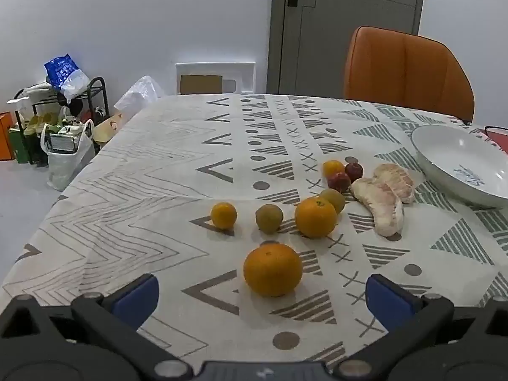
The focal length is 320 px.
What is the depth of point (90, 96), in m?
1.56
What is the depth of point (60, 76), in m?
1.44
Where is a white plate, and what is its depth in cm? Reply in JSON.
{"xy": [455, 159], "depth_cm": 44.1}
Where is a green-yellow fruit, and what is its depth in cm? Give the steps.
Position in the image: (270, 216)
Edges: (261, 230), (275, 205)
Apparent size = √((275 − 261)² + (230 − 205)²) = 29 px
Physical size ≈ 2.7 cm
Distance = focal length × physical size / apparent size = 320 × 2.7 / 29 = 29.8 cm
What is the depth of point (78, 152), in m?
1.47
